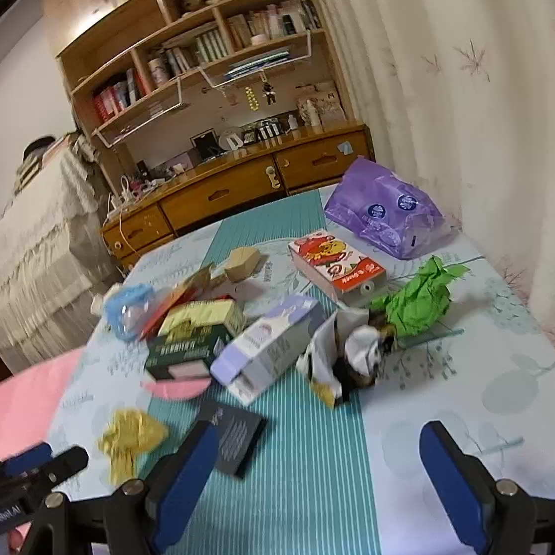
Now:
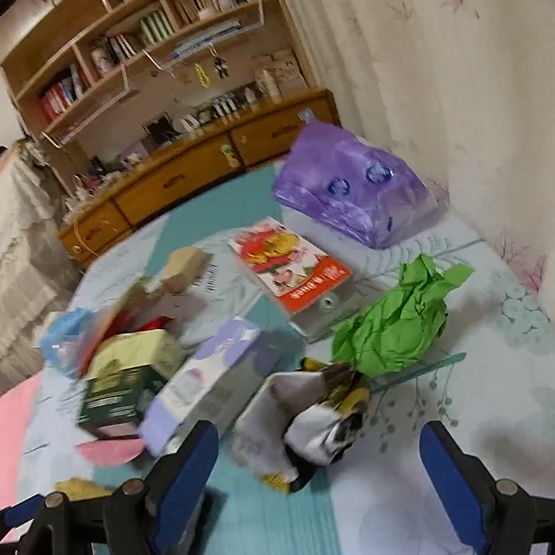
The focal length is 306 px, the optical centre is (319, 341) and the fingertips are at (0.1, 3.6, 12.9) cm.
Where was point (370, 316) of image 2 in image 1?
[397, 296]
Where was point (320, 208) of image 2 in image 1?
[361, 226]
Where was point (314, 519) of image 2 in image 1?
[348, 434]
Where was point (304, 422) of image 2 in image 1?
[356, 336]
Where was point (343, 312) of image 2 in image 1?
[377, 297]
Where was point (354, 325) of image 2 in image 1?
[385, 301]
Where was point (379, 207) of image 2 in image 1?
[406, 227]
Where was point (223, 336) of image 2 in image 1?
[287, 305]
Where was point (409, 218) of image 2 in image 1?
[428, 238]
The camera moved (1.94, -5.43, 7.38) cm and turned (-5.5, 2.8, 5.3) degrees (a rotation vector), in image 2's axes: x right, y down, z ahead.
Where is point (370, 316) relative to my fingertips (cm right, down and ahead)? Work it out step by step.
Match in image 1: (397, 296)
Lens distortion: small
Corrected for the turn = (397, 296) rotated by (5.5, -2.8, -5.3) degrees = (377, 260)
Parallax in y = 260 - 316 = -56 px
Pixels from centre = 260 - 341 = -81 px
Depth = (focal length × move down - pixels from centre × move ahead) / parallax = (306 × (-5.43) - (-81) × 7.38) / (-56) = (-1661.58 - (-597.78)) / (-56) = -1063.8 / (-56) = 19.0 cm
Right of the camera = (x - centre x) × depth / focal length = (370 - 319) × 19.0 / 306 = 3.2 cm
Down from the camera = (y - centre y) × depth / focal length = (316 - 341) × 19.0 / 306 = -1.6 cm
Offset = (right, down, depth) - fingertips = (3.2, -1.6, 19.0) - (0.1, 3.6, 12.9) = (3.1, -5.2, 6.1) cm
Between the fingers? no
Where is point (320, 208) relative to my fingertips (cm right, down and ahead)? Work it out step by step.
Match in image 1: (361, 226)
Lens distortion: small
Corrected for the turn = (361, 226) rotated by (5.5, -2.8, -5.3) degrees = (335, 189)
Parallax in y = 189 - 208 = -19 px
Pixels from centre = 189 - 341 = -152 px
Depth = (focal length × move down - pixels from centre × move ahead) / parallax = (306 × (-5.43) - (-152) × 7.38) / (-19) = (-1661.58 - (-1121.76)) / (-19) = -539.82 / (-19) = 28.4 cm
Right of the camera ≈ 0.2 cm
Down from the camera ≈ -13.2 cm
Offset = (right, down, depth) - fingertips = (0.2, -13.2, 28.4) - (0.1, 3.6, 12.9) = (0.1, -16.8, 15.5) cm
Between the fingers? no
